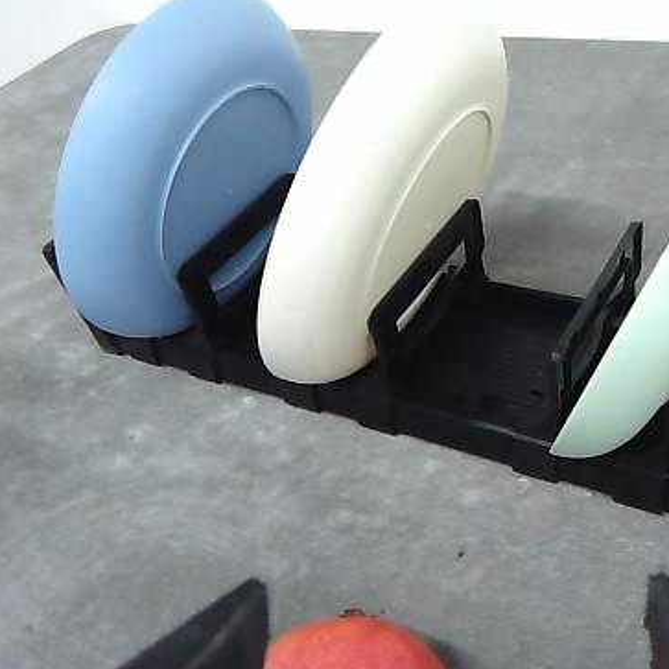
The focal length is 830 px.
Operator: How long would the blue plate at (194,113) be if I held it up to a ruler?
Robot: 17.7 centimetres
